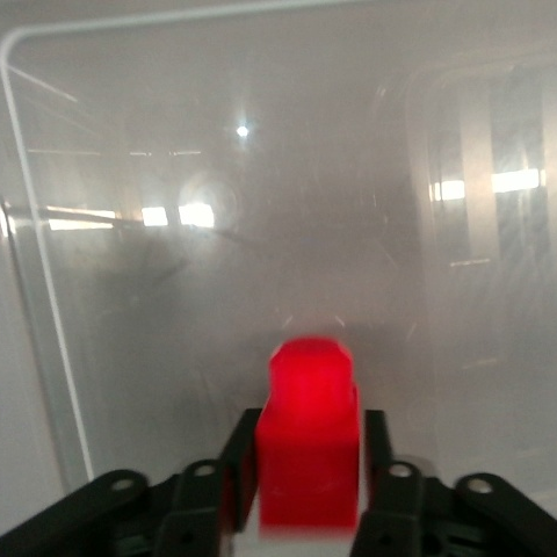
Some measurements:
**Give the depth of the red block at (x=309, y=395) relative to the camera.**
0.137 metres.

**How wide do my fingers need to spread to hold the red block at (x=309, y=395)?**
0.031 metres, roughly.

